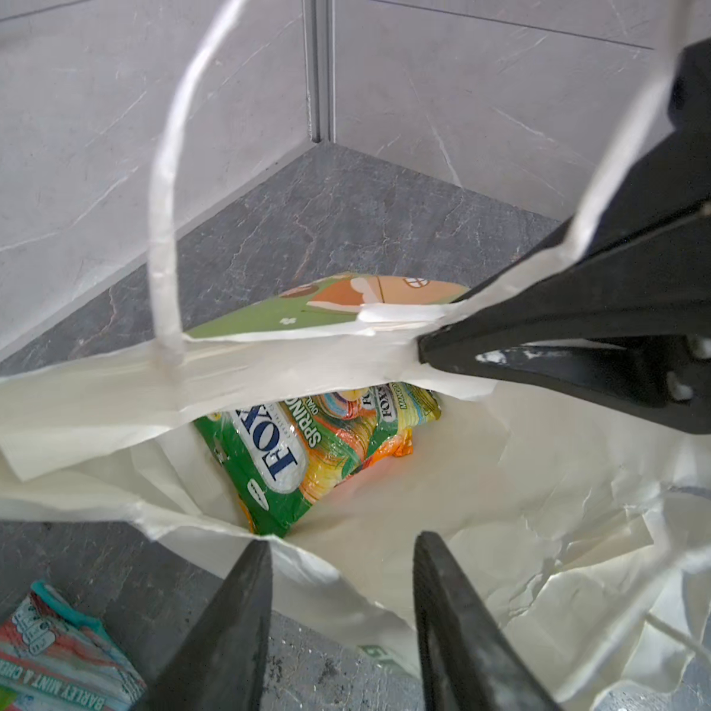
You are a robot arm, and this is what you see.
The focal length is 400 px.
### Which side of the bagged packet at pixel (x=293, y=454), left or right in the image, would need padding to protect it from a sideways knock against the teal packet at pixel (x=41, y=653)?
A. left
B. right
A. left

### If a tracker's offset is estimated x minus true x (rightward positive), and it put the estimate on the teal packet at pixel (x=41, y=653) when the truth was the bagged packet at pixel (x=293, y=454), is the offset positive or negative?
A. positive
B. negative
B. negative

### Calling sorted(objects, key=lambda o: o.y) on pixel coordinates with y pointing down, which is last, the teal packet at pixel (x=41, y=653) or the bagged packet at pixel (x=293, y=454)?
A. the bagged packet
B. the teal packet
B. the teal packet

